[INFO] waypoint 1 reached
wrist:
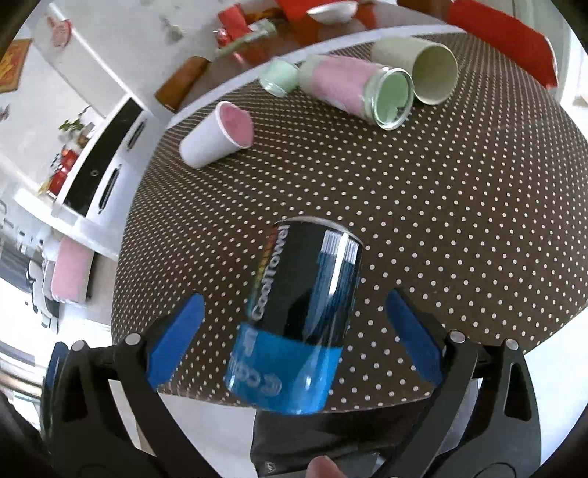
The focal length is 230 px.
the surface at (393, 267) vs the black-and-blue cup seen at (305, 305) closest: the black-and-blue cup seen at (305, 305)
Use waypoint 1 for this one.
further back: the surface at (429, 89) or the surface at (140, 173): the surface at (140, 173)
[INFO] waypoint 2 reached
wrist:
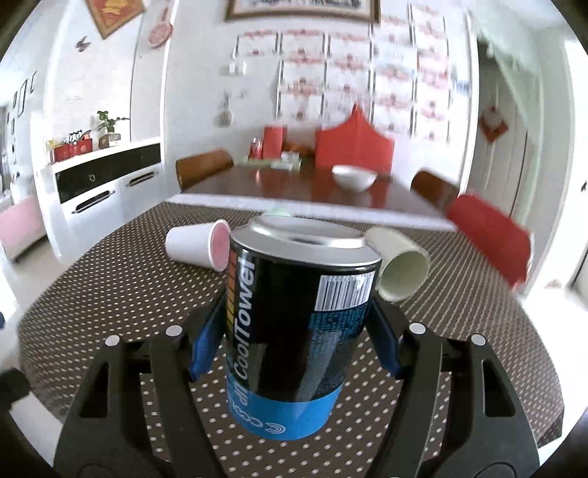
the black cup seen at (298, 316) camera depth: 6.7 centimetres
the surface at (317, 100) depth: 117.2 centimetres
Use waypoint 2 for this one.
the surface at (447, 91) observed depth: 100.9 centimetres
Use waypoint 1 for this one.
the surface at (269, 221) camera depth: 22.4 centimetres
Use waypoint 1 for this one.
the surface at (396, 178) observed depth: 19.0 centimetres
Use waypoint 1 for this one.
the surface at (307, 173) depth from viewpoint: 23.1 centimetres
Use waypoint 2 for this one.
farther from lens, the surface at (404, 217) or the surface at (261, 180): the surface at (261, 180)
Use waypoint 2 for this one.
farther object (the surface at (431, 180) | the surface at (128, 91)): the surface at (128, 91)
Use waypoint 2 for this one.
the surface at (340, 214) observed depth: 54.9 centimetres
